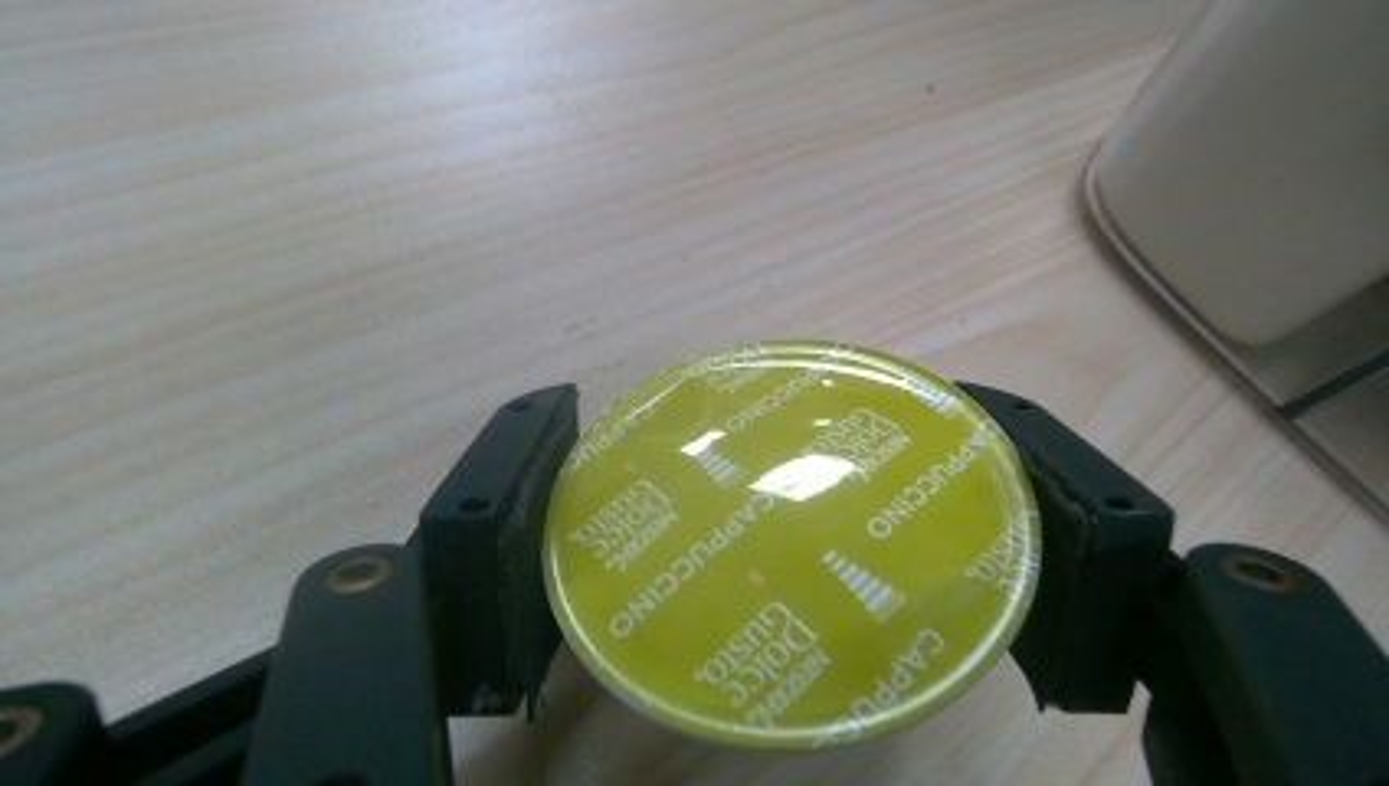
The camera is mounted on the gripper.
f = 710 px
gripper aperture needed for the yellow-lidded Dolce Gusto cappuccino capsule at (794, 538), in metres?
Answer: It's about 0.050 m across.
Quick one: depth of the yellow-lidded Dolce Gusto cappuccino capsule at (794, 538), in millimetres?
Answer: It's roughly 72 mm from the lens.
